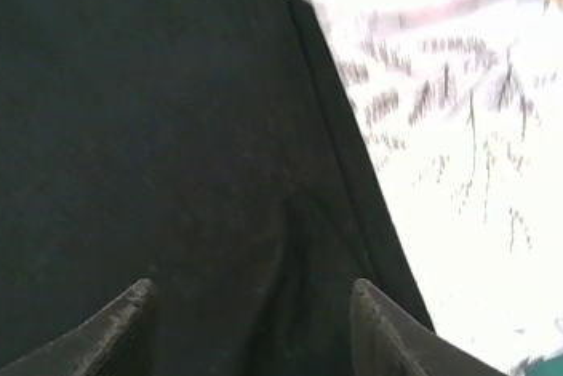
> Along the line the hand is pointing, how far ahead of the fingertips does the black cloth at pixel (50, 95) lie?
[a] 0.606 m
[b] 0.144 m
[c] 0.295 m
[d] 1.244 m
b
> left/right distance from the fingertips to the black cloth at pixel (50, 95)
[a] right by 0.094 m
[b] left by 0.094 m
b
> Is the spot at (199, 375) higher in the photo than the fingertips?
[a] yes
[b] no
b
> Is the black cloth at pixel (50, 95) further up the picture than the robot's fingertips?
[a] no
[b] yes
b
